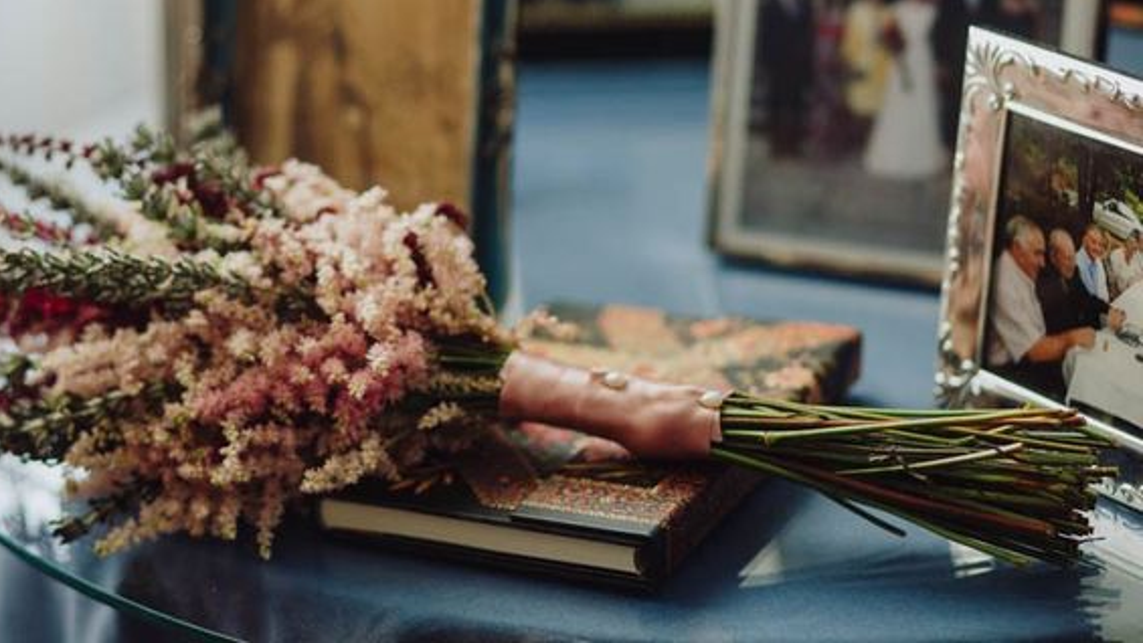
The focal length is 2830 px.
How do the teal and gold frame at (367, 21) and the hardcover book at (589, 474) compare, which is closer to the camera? hardcover book
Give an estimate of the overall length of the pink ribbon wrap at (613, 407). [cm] 8
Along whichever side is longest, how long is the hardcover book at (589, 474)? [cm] 20
